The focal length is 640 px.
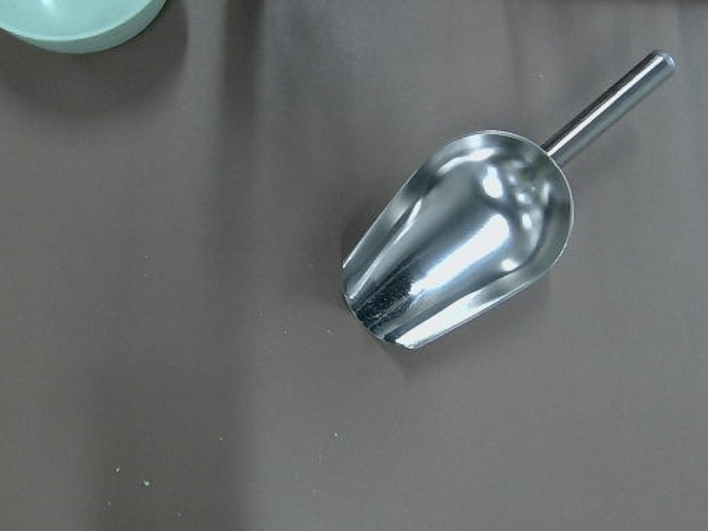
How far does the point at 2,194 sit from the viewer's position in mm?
402

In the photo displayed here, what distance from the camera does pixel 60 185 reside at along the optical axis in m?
0.41

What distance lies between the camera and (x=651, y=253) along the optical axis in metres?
0.43

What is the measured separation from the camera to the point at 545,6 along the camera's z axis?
0.45 m

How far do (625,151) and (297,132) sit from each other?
220 millimetres

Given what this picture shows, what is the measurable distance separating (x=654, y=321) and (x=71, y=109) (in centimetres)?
40.5

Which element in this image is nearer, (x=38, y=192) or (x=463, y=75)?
(x=38, y=192)

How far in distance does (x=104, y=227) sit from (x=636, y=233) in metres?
0.35

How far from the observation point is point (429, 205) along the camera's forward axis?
1.291 ft

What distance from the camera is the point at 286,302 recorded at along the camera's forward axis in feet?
1.33

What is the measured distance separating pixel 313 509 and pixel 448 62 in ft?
0.99

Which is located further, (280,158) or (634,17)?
(634,17)

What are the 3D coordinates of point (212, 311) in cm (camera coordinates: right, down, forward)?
(-9.0, 2.9, 40.1)

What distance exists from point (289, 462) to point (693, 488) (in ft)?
0.82

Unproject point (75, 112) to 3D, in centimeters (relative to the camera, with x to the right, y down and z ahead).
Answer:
(-18.5, -10.1, 41.4)

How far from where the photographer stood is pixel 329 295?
40.8 centimetres

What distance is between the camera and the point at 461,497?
395mm

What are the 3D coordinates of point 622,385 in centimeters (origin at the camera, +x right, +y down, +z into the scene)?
(16.9, 7.5, 41.3)

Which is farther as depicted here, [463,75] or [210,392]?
[463,75]

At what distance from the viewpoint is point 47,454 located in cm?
38.1

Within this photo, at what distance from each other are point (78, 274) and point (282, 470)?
0.583ft
